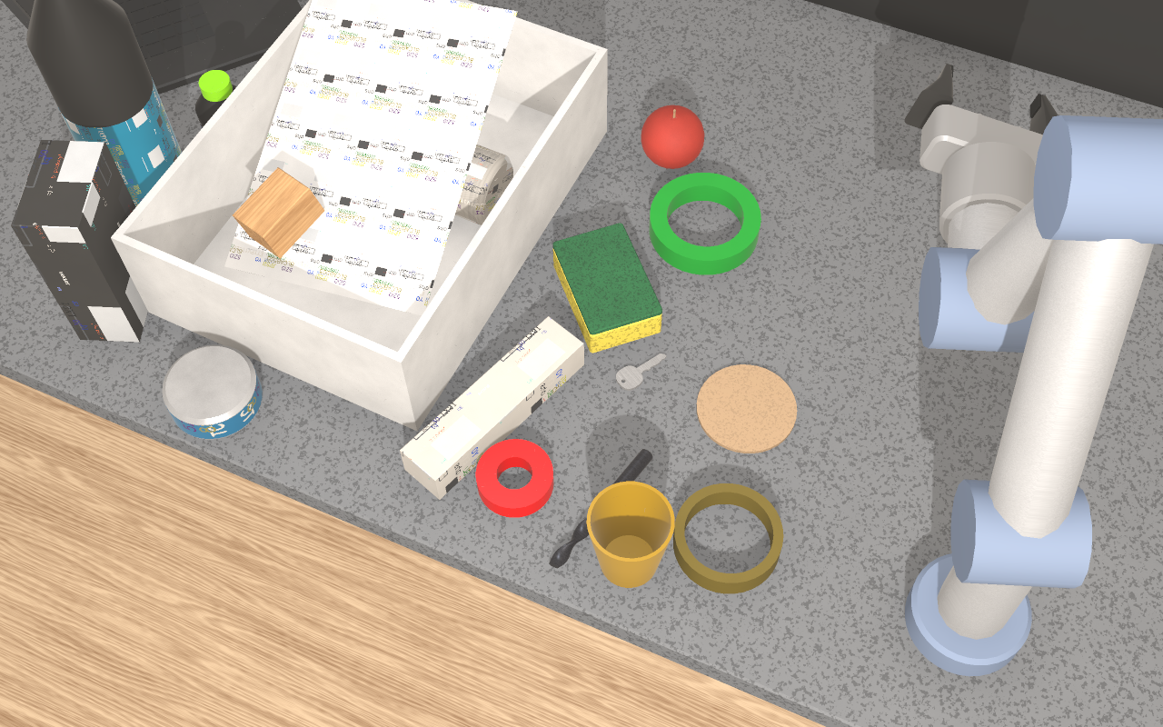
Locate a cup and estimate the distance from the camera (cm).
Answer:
(630, 532), 116.6 cm

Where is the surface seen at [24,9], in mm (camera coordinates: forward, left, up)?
(1306, 540, 344)

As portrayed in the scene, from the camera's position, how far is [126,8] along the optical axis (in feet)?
4.93

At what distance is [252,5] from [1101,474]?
3.337 feet

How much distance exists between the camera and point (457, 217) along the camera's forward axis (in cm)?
135.6

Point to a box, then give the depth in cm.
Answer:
(492,407), 119.8 cm

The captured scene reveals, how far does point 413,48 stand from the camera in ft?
4.14

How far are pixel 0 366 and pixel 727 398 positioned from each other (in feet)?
2.26

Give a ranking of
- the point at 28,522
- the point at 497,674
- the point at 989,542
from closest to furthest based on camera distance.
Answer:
the point at 989,542 < the point at 497,674 < the point at 28,522

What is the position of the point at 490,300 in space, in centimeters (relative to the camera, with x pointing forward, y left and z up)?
(127.9, 8.7, 6.0)

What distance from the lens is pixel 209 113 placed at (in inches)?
52.08

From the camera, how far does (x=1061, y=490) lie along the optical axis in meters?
0.92

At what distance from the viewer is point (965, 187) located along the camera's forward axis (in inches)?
39.80

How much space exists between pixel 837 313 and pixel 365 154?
0.47 metres

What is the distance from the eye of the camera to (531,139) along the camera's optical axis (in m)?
1.41

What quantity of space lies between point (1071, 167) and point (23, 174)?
1.07 m

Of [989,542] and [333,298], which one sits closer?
[989,542]

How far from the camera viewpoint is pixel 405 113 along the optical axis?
1.25 meters

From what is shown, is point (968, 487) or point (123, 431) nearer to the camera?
point (968, 487)
